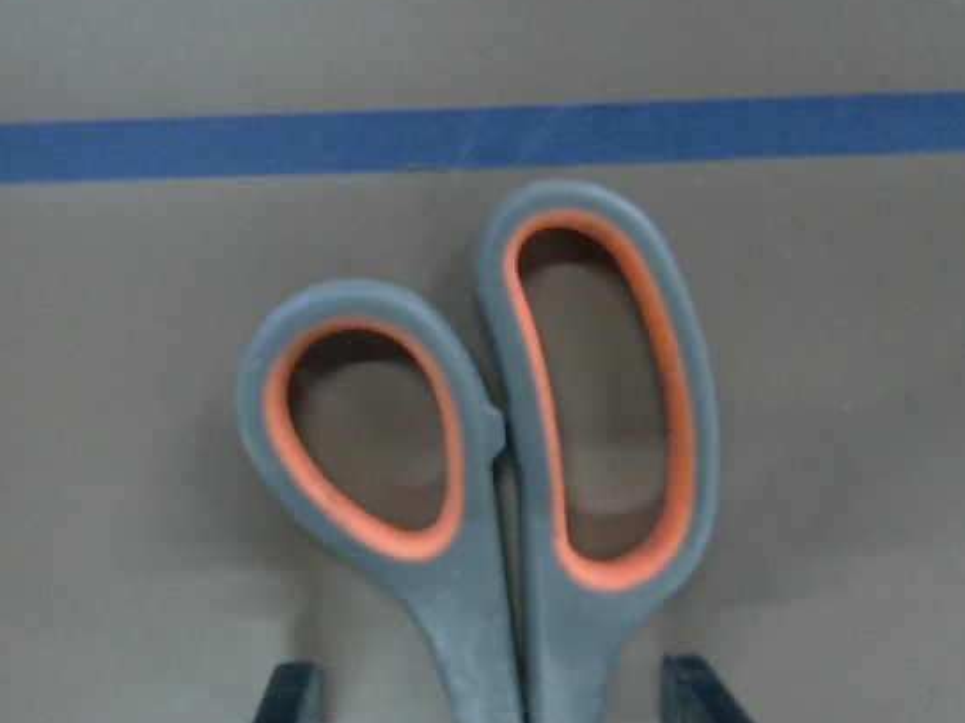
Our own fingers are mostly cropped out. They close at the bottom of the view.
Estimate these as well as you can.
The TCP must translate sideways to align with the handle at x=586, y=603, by 0.6 in right.
